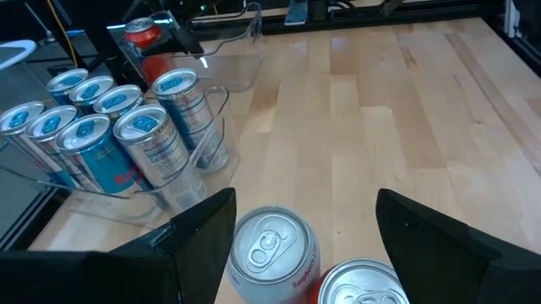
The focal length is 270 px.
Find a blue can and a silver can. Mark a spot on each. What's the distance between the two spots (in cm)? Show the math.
Blue can: pixel (89, 146), depth ≈ 25.2 cm
Silver can: pixel (122, 97), depth ≈ 29.4 cm
Offset across the image ≈ 5.5 cm
Depth offset = 29.4 − 25.2 = 4.2 cm
Distance = √(offset across the image² + depth offset²) = √(5.5² + 4.2²) = 6.9 cm
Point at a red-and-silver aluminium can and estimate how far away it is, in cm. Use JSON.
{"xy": [361, 281], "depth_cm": 15.1}
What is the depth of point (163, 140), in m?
0.26
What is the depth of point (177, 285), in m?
0.06
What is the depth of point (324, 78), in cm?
50.8
